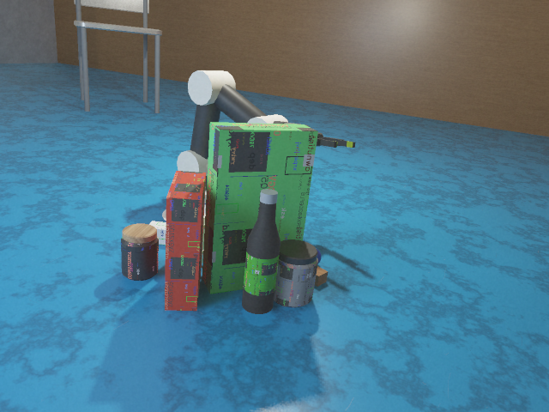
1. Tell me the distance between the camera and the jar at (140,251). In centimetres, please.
About 83.9 centimeters.
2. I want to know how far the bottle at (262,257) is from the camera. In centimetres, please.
About 76.2 centimeters.
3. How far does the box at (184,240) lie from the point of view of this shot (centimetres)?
About 73.9 centimeters.
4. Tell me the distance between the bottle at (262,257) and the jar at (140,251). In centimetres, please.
About 25.0 centimeters.
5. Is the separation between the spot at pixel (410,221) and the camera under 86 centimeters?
No.
